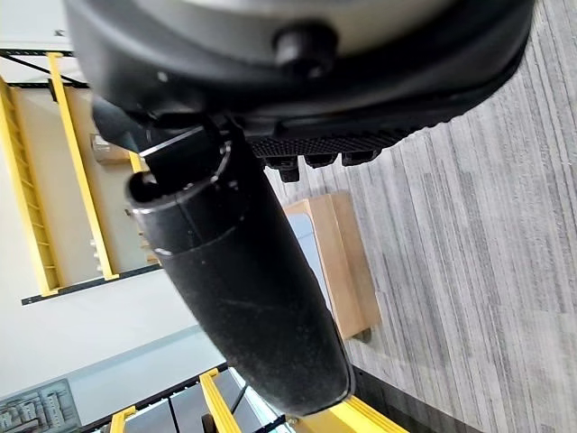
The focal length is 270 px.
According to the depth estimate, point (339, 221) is 97.6 cm from the camera.
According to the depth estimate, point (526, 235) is 57.1 cm from the camera.
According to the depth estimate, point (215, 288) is 6.5 cm from the camera.
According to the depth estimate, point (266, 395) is 8.3 cm from the camera.
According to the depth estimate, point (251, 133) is 6.6 cm from the camera.
